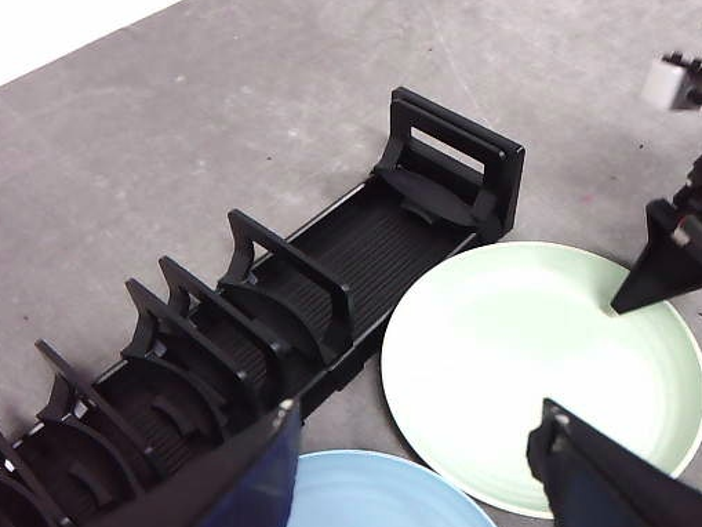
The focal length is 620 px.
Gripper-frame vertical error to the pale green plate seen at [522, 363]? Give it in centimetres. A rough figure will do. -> 12 cm down.
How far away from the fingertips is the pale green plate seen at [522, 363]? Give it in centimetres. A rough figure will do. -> Approximately 29 cm.
